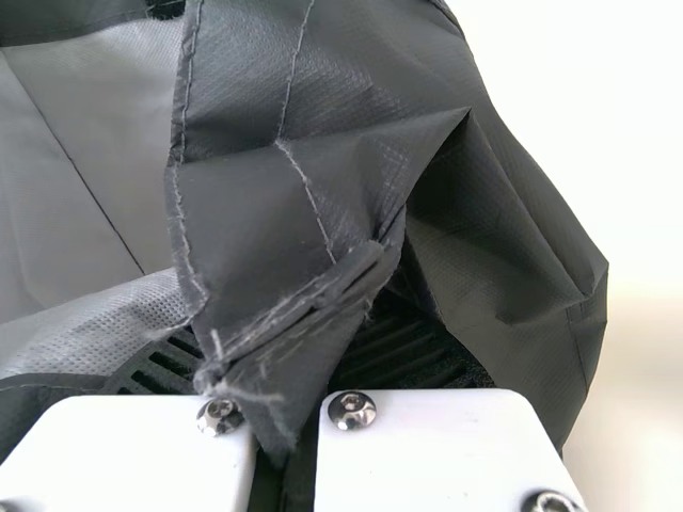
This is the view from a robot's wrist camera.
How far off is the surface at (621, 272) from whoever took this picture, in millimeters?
379 millimeters
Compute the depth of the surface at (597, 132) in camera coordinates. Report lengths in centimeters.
32 centimeters
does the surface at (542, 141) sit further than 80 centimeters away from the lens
no
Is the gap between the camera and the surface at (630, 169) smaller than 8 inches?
no
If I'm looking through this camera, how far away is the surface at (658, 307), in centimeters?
35 centimeters
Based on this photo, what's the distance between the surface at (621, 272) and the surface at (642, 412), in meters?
0.13 meters
